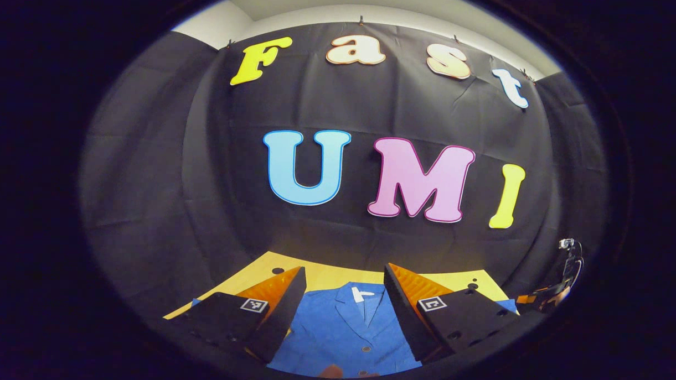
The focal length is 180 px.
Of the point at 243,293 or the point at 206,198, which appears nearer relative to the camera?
the point at 243,293

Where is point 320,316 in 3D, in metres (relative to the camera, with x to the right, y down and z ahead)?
(-0.053, 0.402, 0.376)

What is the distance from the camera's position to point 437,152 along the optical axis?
0.507m

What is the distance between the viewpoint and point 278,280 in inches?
4.25

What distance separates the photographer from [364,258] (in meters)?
0.677

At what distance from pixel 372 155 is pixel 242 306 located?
56.2cm

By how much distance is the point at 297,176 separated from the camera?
62.7 cm

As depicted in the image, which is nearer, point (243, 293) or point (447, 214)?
point (243, 293)

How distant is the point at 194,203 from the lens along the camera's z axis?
620 mm

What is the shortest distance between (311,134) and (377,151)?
236mm

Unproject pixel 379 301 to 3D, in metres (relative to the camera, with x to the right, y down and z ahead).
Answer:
(0.136, 0.422, 0.471)

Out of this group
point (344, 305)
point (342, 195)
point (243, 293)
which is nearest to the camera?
point (243, 293)

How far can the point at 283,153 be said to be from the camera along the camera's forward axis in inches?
24.08

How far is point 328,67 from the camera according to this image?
50.1 centimetres

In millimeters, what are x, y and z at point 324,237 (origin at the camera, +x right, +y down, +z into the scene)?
(-53, 212, 679)

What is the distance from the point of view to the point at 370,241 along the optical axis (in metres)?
0.652

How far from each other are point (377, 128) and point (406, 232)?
0.439 meters

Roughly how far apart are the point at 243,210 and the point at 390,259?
684mm

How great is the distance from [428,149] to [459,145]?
12.0cm

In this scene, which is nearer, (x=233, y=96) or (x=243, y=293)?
(x=243, y=293)

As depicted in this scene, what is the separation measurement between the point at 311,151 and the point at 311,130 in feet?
0.283

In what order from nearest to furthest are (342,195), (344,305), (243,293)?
(243,293) → (344,305) → (342,195)

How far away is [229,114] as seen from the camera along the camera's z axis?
0.608 m
